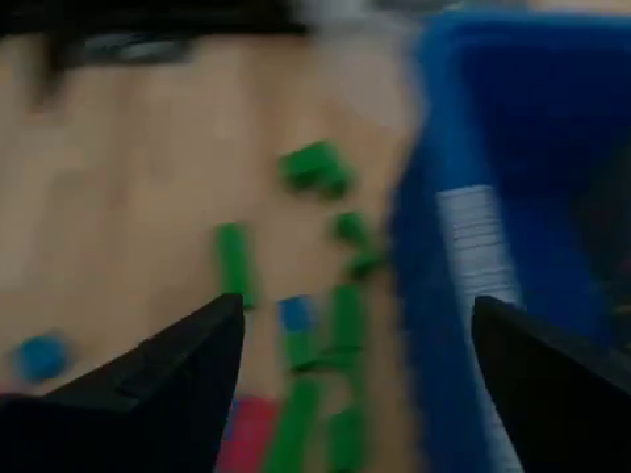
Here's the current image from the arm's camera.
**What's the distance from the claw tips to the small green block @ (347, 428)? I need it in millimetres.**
281 mm

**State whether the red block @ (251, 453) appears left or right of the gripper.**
left

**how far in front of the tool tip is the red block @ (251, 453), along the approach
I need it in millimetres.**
160 mm

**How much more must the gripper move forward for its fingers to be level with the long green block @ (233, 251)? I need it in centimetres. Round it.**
29 cm

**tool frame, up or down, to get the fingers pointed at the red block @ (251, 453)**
down

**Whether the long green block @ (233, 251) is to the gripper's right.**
no

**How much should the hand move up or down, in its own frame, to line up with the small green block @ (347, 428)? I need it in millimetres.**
216 mm down

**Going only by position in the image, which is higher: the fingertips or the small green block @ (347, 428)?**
the fingertips

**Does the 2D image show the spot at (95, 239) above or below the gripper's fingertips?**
above

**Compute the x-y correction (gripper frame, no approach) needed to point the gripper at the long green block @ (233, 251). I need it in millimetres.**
97 mm left, 105 mm down

